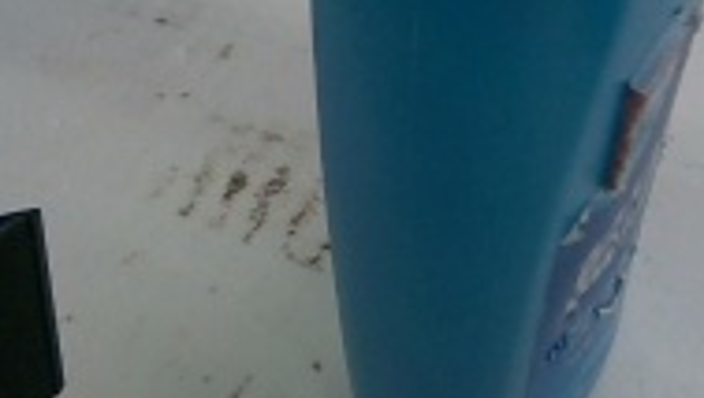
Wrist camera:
Relative to the camera, the spot at pixel (x=590, y=291) sits at a depth of 13.4 cm.
Relative to the camera, the spot at pixel (x=698, y=277) sits at a depth of 21.0 cm.
The spot at pixel (x=698, y=277) and the spot at pixel (x=590, y=291) are 9.1 cm apart.
Measured from the camera, the spot at pixel (x=270, y=180) is 24.1 cm away.
